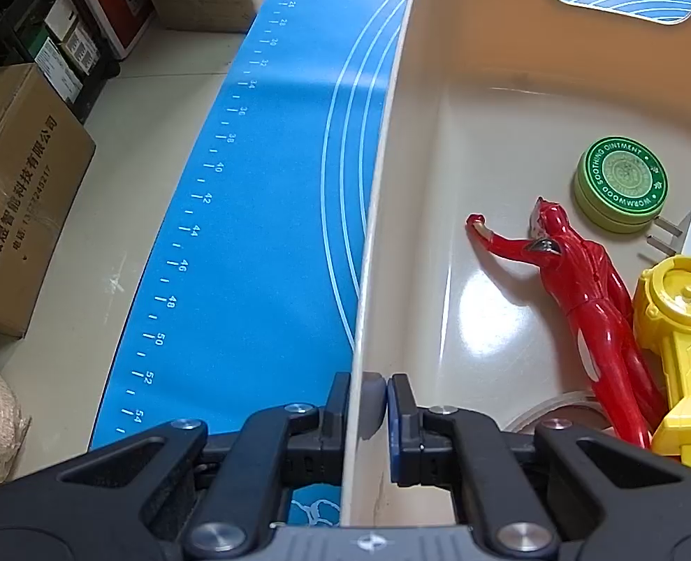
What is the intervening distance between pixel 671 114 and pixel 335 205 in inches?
8.10

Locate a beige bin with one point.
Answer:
(408, 35)

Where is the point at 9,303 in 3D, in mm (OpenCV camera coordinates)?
(-539, 42, 710)

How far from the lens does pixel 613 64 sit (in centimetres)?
24.5

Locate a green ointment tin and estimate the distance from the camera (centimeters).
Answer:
[620,181], 22.7 centimeters

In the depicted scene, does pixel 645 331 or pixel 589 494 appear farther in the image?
pixel 645 331

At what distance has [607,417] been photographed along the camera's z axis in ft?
0.608

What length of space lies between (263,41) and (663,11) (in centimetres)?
29.5

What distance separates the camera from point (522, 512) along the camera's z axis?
0.200 ft

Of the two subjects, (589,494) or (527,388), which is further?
(527,388)

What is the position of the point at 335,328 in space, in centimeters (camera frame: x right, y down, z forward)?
(-0.5, 2.2, 23.9)

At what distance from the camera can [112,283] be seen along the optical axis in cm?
77.2

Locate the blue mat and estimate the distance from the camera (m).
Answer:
(260, 195), 0.270 m

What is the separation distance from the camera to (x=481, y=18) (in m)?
0.238

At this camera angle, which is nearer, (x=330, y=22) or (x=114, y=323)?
(x=330, y=22)

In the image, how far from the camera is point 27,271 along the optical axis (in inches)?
29.43

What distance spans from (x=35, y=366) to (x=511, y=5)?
0.826m

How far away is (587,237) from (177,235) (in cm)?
21.0

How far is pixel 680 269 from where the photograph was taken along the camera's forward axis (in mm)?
183

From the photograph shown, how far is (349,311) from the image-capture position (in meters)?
0.241
